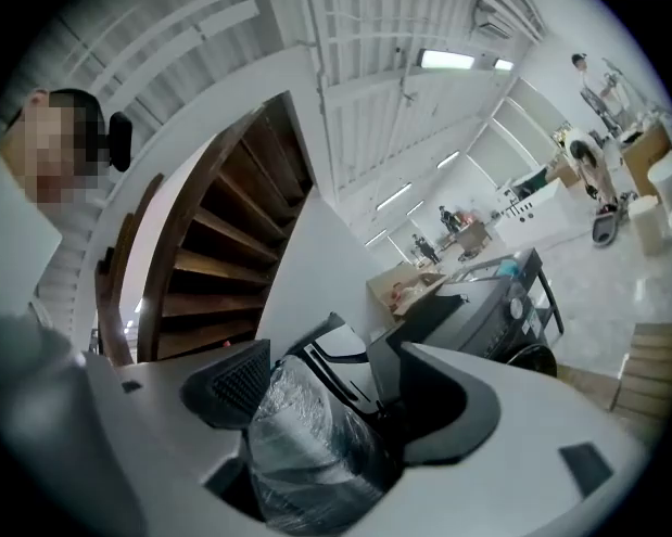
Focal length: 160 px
1. Is point x=269, y=173 located more distant from the camera compared to point x=320, y=184? Write 1 for yes and 0 for no.
0
2. Say whether point x=291, y=193 is located less than 100 cm from the camera that shot this. Write 1 for yes and 0 for no.
0
3. Give me the range from the camera to point x=315, y=347. Round it.
It's about 119 cm away.
4. Are the camera and point x=251, y=270 separated by more than 300 cm? Write 1 for yes and 0 for no.
0
5. Which has more distance from the camera: point x=373, y=312 or point x=255, y=145?
point x=373, y=312
6. What is the direct line distance between point x=269, y=173 and point x=320, y=184? Round it.
71 cm or so.
